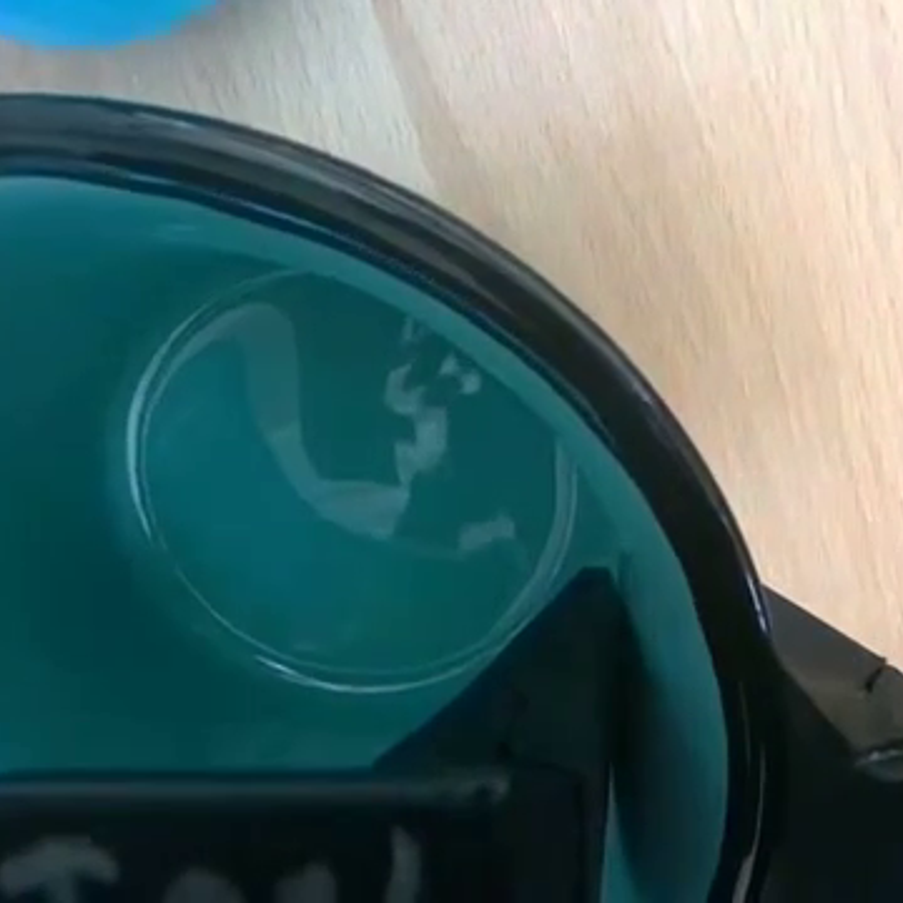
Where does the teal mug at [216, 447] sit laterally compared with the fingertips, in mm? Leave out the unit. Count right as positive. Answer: -75
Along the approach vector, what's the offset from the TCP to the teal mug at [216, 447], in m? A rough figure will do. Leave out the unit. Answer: 0.04
